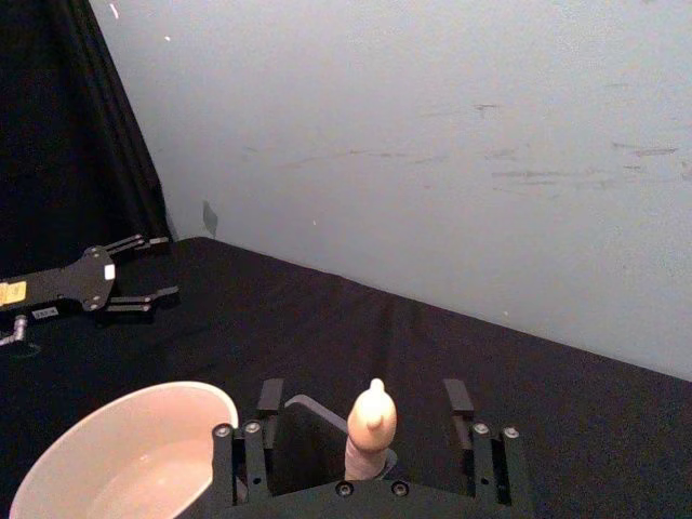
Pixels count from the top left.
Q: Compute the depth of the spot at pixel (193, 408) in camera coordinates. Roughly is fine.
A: about 32 cm
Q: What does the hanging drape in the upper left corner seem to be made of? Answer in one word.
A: Fabric
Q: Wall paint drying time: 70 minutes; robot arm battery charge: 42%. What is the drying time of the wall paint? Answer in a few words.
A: 70 minutes
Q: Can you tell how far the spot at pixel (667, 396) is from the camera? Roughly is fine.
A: about 32 cm
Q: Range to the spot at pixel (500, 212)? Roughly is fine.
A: about 40 cm
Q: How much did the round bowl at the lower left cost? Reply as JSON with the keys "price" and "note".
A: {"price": null, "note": "The price can't be told from the photo."}
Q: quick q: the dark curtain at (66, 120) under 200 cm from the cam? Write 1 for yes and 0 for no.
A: 1
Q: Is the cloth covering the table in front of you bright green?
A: No, the cloth covering the table is black.
